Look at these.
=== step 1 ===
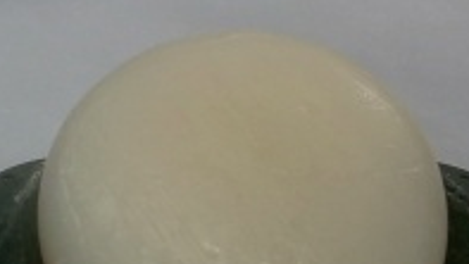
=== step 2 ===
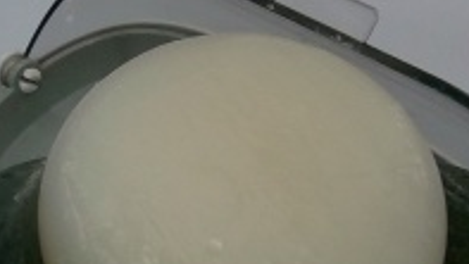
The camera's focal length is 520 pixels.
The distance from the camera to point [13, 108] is 120 mm.
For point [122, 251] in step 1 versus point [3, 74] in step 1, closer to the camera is point [122, 251] in step 1.
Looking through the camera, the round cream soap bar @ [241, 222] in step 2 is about 71 mm away.
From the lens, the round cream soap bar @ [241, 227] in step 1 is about 71 mm away.
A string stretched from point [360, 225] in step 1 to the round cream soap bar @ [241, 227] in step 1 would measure 17 mm.
